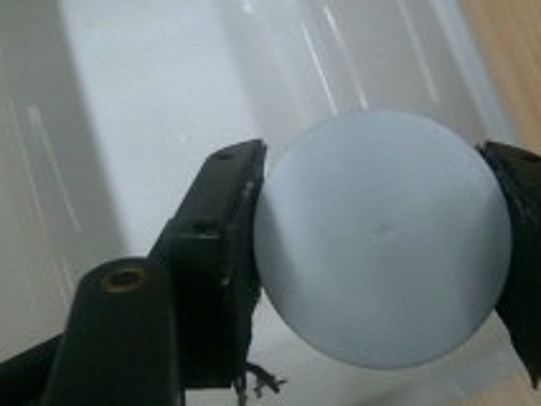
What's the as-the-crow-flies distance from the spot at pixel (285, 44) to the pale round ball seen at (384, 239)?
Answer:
~216 millimetres.
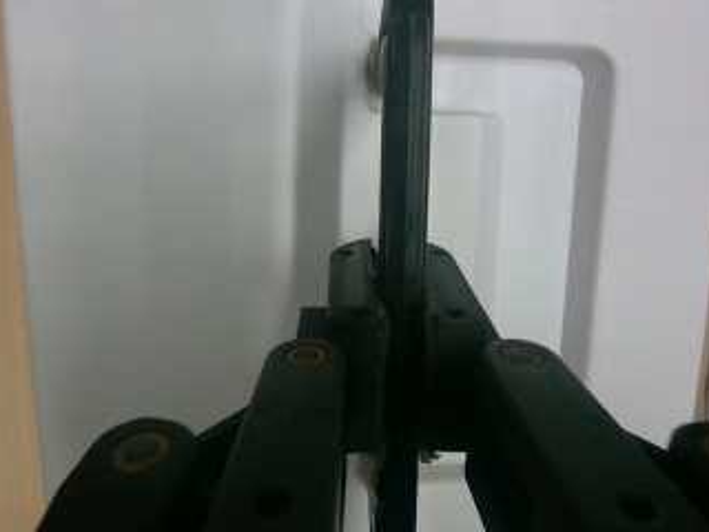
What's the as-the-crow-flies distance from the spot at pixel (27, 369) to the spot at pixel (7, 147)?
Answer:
~136 millimetres.
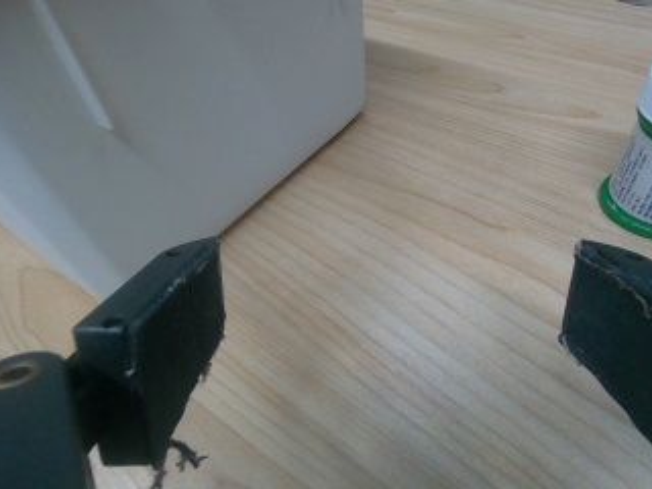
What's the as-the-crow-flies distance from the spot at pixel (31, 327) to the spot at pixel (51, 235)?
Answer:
~52 millimetres.
